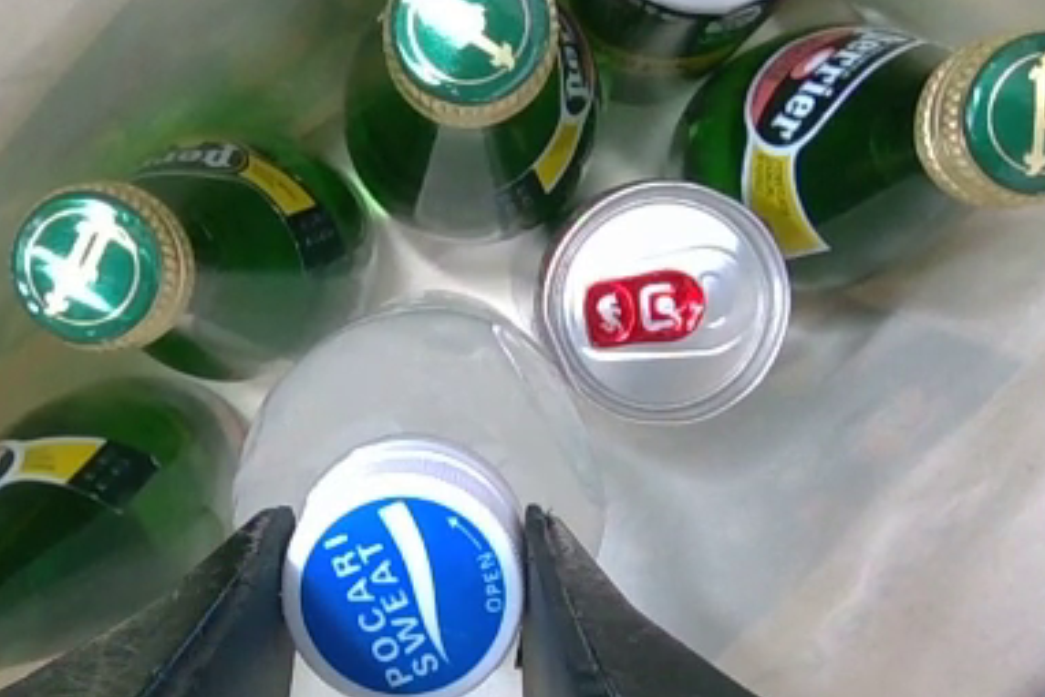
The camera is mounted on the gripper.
If a robot mixed up left and right and fetched what it thought was the left one of the green bottle seen at (857, 135) and the translucent Pocari Sweat bottle seen at (408, 441) in this image, which would it bring, the green bottle seen at (857, 135) or the translucent Pocari Sweat bottle seen at (408, 441)?
The green bottle.
If the wrist camera were rolled a half turn about its viewing axis before the shot, which side of the translucent Pocari Sweat bottle seen at (408, 441) would the green bottle seen at (857, 135) appear on, left or right?
Left.
